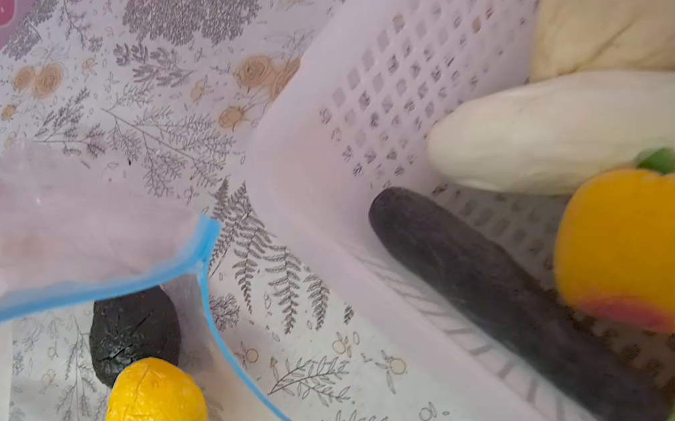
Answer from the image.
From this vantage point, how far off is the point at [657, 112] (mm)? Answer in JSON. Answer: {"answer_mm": 223}
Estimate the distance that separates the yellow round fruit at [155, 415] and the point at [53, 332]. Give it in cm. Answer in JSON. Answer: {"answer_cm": 17.6}
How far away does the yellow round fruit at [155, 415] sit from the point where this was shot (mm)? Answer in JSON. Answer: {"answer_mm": 201}
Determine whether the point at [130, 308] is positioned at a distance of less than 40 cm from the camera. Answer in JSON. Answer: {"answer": true}
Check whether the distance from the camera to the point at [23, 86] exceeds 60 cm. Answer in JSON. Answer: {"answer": false}
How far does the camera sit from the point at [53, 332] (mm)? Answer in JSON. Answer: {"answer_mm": 314}
